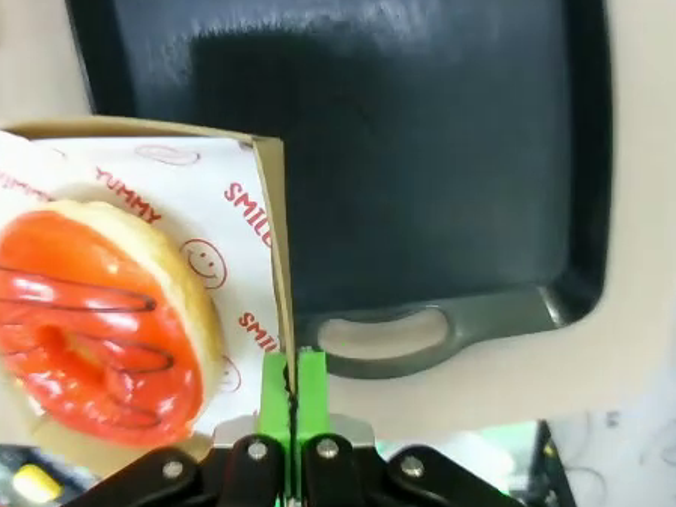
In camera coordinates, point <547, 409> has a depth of 39 cm.
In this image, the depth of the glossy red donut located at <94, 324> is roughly 14 cm.
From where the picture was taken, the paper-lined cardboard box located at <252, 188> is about 13 cm away.
